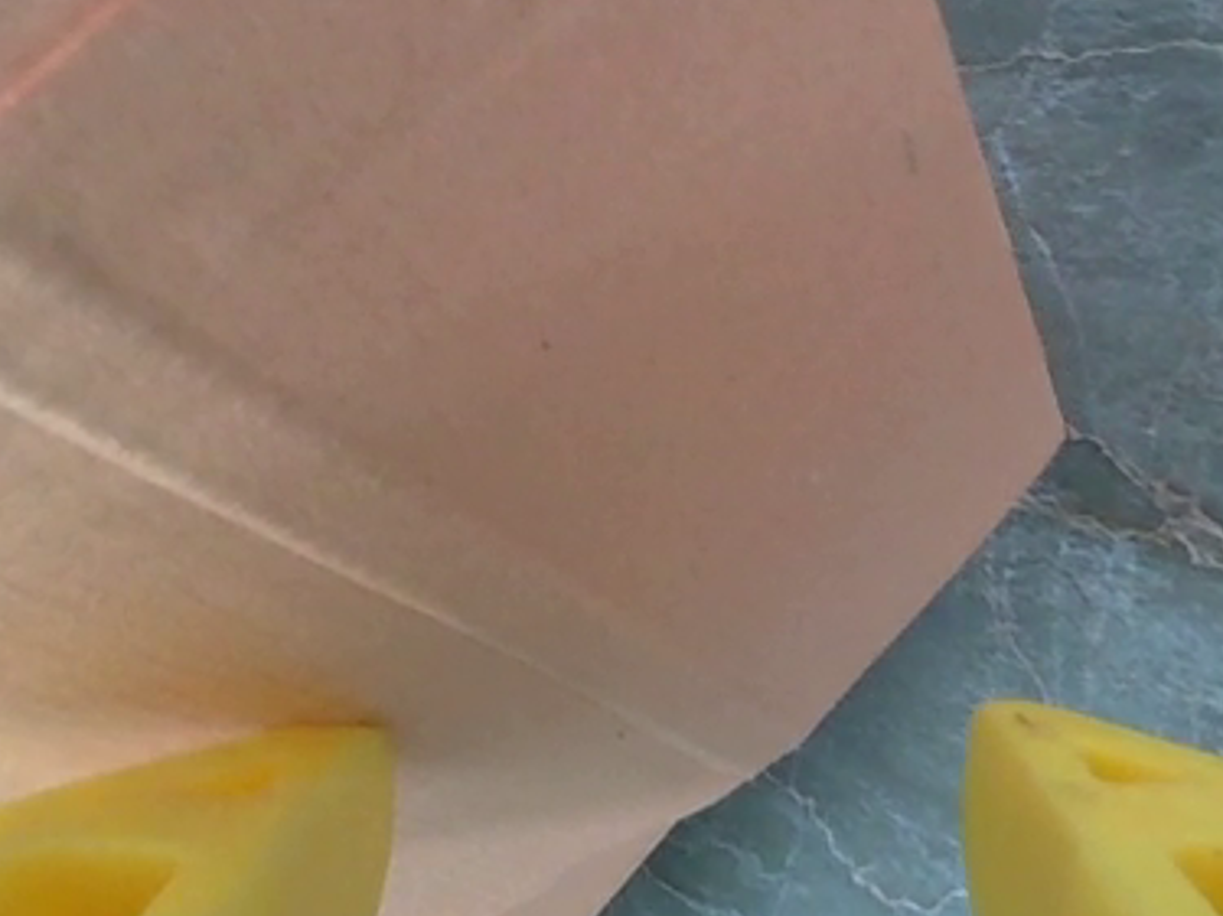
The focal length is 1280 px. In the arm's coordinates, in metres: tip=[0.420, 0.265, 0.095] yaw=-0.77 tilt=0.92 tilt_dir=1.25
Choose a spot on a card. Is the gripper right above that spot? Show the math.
Card: at (526, 262)
Going straight down, the gripper lands at: (971, 752)
Error right in the image ≈ 0.010 m, after correcting for the viewing angle (in raw pixels, the point is left of the landing spot)
Error up in the image ≈ 0.026 m
Image right, in the arm's axes = (cos(yaw), sin(yaw)) = (cos(-0.77), sin(-0.77)) = (0.718, -0.696)
Image up, in the arm's axes = (-sin(yaw), cos(yaw)) = (0.696, 0.718)
Move = error right × image right + error up × image up = 0.010 × (0.718, -0.696) + 0.026 × (0.696, 0.718) = (0.025, 0.012) m
Goal = tip + move = (0.420, 0.265) + (0.025, 0.012) = (0.445, 0.277) m
Distance to move = √(0.025² + 0.012²) = 0.028 m
Lined up (within 0.02 m)? 0.028 ≥ 0.02, so no
